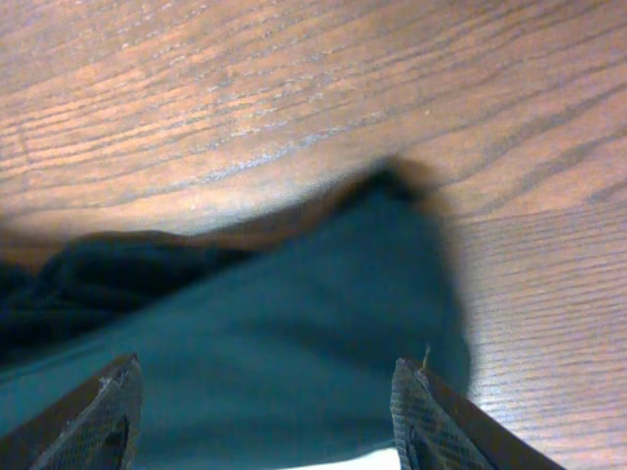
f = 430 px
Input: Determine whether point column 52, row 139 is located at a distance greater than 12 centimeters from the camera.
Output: yep
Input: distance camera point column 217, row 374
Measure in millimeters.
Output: 252
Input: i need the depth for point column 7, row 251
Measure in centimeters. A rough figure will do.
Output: 28
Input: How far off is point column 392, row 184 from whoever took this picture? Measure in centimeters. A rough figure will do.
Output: 23
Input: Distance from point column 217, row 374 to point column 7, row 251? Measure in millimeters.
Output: 175
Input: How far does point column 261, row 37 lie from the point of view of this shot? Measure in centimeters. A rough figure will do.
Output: 22
